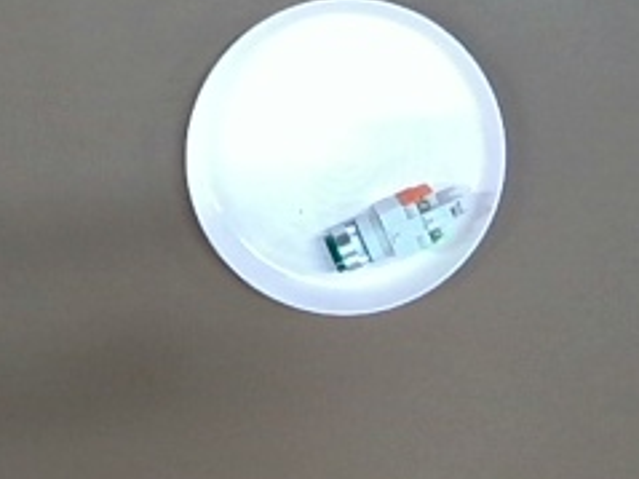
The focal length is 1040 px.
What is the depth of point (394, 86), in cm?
60.4
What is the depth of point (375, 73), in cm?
60.3
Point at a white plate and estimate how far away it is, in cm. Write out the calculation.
Position in the image: (343, 103)
Opposite edges: (188, 156), (503, 156)
Apparent span = 503 − 188 = 315 px
Real span ≈ 18.3 cm
Distance from the camera = focal length × real span / apparent span = 1040 × 18.3 / 315 = 60.4 cm
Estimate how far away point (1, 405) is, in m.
0.642
